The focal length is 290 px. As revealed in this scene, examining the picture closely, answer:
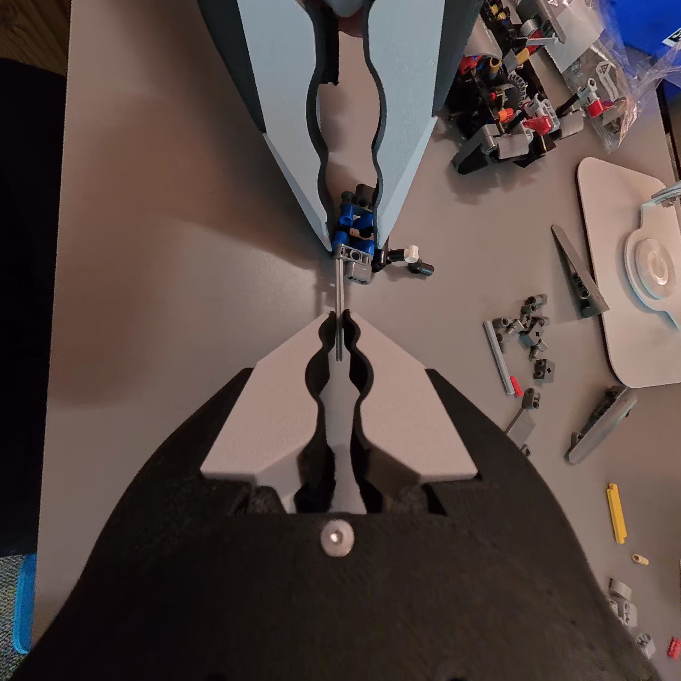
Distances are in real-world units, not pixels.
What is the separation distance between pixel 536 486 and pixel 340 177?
190mm

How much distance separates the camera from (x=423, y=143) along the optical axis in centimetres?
12.1

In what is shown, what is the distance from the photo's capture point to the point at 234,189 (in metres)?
0.16

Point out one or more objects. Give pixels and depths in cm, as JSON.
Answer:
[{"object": "assembly", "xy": [354, 239], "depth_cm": 16.4}, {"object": "partly built model", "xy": [516, 121], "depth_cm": 19.7}]

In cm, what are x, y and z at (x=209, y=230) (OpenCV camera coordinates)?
(-7.0, -5.9, 15.3)

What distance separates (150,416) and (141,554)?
9.8 cm

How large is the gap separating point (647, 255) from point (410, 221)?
0.26 meters

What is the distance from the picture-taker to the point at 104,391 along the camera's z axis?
12.7cm

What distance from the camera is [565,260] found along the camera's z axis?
255mm

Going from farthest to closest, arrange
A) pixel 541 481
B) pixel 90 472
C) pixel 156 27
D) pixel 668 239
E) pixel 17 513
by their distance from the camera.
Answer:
pixel 668 239, pixel 17 513, pixel 156 27, pixel 90 472, pixel 541 481

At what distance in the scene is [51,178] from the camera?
158 millimetres

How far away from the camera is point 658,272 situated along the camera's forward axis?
0.927ft

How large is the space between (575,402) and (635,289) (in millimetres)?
138

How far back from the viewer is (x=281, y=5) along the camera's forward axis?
0.310ft

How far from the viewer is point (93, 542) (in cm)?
11.9

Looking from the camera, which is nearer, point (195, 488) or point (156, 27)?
point (195, 488)

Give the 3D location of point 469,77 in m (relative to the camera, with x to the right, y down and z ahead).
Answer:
(0.092, -0.188, 0.205)

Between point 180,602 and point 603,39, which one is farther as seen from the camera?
point 603,39
